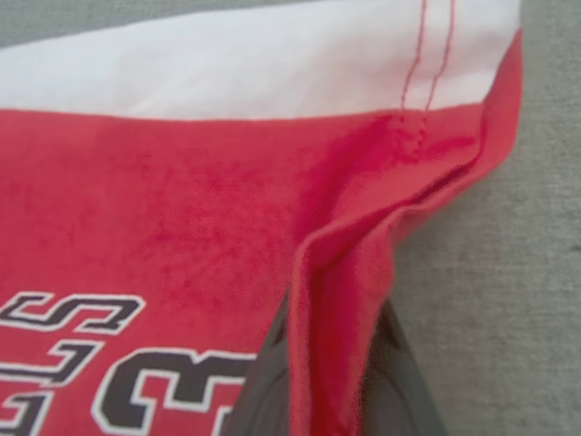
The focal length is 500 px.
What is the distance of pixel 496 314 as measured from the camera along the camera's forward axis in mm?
89

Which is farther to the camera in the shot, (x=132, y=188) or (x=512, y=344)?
(x=132, y=188)

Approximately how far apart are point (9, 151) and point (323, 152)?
0.255 feet

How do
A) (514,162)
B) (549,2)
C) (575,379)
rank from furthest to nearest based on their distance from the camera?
(549,2)
(514,162)
(575,379)

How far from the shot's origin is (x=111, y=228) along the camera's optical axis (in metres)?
0.11

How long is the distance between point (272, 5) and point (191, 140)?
0.05m

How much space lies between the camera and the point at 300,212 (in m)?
0.10

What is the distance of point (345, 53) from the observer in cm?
12.3

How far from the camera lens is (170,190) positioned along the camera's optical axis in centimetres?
11.2

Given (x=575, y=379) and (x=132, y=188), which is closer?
(x=575, y=379)

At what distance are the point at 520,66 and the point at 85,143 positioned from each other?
107mm

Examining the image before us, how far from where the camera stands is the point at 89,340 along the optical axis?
0.327 feet

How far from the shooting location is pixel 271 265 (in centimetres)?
9.9

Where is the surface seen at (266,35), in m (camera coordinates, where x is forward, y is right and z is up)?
(0.133, -0.006, 0.048)

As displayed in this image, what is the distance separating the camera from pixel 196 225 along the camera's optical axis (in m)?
0.11

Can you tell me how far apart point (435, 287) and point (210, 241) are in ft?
0.15

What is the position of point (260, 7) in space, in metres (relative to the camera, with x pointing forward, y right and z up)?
(0.140, -0.008, 0.059)

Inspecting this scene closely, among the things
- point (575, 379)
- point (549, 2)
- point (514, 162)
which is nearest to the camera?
point (575, 379)

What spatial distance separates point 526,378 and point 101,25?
145mm

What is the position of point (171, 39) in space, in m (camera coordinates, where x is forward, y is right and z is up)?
(0.140, -0.032, 0.049)

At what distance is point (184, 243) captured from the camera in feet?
0.34

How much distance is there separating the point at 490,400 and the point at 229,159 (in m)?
0.07
